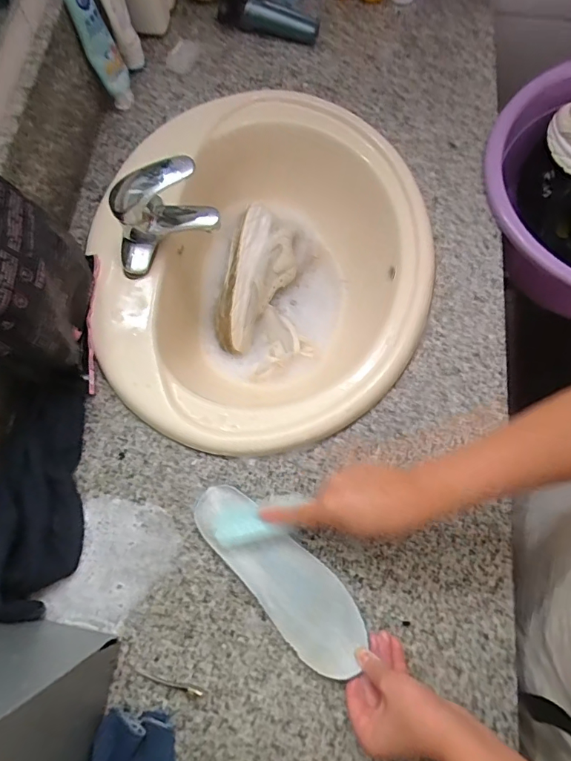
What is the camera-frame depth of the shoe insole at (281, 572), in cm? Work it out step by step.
Opposite edges: (212, 486), (359, 673)
Real size parallel to the image plane ≈ 25.4 cm
Size in the image = √((359 - 212)² + (673 - 486)²) = 238 px
Focal length ≈ 470 px
Distance from the camera = focal length × real size / size in the image = 470 × 25.4 / 238 = 50.2 cm
